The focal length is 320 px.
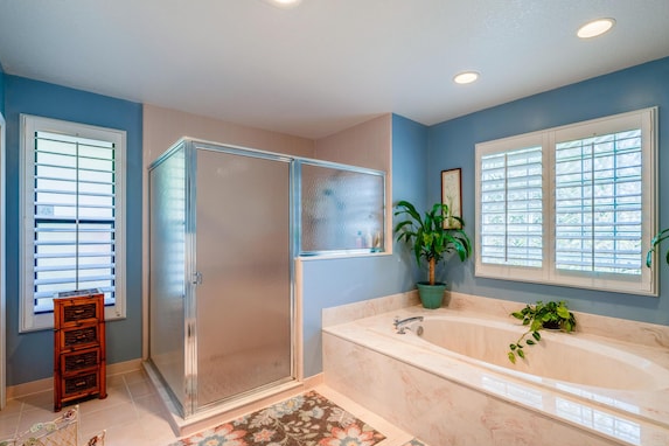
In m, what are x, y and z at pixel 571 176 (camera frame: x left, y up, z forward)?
(-1.81, 0.35, 2.43)

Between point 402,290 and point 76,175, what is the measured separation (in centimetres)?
299

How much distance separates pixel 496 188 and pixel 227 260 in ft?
7.82

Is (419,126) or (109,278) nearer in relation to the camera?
(109,278)

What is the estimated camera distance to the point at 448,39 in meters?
1.92

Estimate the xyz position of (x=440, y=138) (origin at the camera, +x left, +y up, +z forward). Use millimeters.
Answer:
(-1114, 881, 3354)

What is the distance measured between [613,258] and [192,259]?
2.89 meters

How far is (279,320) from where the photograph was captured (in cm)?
242

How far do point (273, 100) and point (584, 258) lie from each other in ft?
9.12

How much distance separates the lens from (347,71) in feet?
7.59

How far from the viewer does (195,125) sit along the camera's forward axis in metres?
3.15

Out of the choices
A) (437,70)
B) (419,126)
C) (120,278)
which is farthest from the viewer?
(419,126)

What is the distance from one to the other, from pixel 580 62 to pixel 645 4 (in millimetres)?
565

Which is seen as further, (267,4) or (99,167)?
(99,167)

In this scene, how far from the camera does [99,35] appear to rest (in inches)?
74.4

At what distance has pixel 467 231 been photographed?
10.3ft

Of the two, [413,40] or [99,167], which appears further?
[99,167]

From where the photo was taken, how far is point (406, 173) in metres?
3.21

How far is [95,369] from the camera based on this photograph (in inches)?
92.1

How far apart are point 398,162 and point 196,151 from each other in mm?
1848

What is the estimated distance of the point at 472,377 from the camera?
1691 millimetres

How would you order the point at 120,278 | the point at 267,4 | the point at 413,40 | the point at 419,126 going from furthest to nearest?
the point at 419,126, the point at 120,278, the point at 413,40, the point at 267,4

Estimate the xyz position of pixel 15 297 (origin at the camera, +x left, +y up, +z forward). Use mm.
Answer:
(2329, -545, 2336)
